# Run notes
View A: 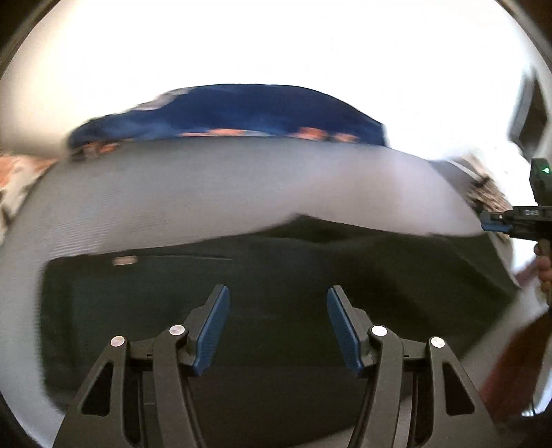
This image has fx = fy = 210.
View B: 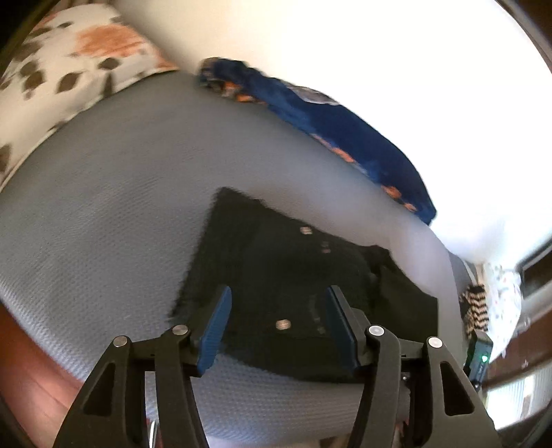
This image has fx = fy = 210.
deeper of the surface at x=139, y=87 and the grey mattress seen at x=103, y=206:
the surface at x=139, y=87
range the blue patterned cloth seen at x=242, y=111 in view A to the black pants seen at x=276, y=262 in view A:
0.321 meters
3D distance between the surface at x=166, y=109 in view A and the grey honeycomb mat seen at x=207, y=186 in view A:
0.205 meters
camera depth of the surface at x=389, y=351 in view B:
0.063 meters
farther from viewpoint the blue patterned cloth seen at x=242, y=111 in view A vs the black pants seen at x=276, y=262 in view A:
the blue patterned cloth
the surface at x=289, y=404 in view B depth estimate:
0.174 meters
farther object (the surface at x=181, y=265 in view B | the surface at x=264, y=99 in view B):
the surface at x=264, y=99 in view B
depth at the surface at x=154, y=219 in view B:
0.213 meters
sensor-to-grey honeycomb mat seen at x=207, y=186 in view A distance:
0.325 meters
